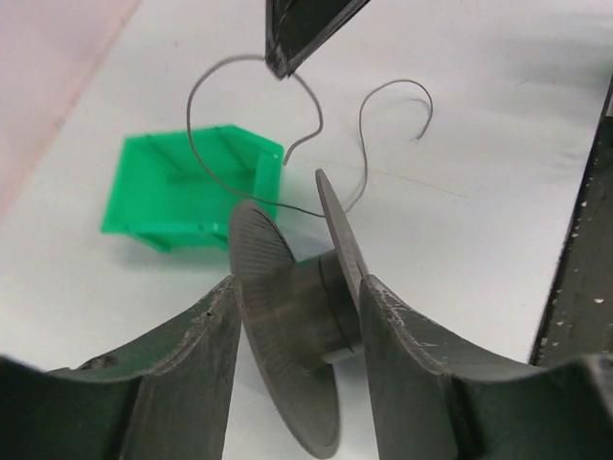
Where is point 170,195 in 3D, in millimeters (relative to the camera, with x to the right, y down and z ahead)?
(-173, -43, 524)

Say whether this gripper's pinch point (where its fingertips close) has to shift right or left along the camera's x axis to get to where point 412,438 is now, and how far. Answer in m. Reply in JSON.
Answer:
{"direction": "right", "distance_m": 0.022}

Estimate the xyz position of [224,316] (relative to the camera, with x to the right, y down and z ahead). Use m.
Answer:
(-0.022, 0.023, 0.110)

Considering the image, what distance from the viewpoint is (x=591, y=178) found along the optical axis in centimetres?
38.7

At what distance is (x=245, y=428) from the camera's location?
0.40m

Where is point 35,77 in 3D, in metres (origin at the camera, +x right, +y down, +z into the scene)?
(-0.410, -0.231, 0.618)

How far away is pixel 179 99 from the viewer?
585 mm

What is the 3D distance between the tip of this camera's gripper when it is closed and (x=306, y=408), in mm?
167

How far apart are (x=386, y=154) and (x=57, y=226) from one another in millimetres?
454

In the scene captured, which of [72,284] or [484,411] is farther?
[72,284]

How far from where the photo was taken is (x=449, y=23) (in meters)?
0.50

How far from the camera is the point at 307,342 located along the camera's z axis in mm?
290

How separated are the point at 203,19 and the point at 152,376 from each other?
2.239ft

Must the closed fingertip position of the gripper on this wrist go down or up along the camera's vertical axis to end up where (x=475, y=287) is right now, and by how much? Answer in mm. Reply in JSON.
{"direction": "down", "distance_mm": 35}

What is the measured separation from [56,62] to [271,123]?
0.39 metres

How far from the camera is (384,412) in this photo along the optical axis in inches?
4.02

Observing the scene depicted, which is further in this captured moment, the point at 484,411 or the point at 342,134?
the point at 342,134

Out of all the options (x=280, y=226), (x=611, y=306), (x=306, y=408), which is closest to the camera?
(x=306, y=408)

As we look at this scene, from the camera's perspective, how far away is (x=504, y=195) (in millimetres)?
407

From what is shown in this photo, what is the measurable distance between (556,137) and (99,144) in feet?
1.93

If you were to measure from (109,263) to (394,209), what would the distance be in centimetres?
35.6

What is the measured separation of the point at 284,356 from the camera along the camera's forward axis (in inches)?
11.07

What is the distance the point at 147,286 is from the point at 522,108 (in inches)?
18.32

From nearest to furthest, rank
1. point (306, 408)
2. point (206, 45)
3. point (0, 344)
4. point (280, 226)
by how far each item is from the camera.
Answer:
1. point (306, 408)
2. point (280, 226)
3. point (0, 344)
4. point (206, 45)

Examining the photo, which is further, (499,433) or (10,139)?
(10,139)

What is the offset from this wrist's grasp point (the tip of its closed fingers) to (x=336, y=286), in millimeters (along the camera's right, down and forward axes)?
(23, 20, 139)

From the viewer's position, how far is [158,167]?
0.51 metres
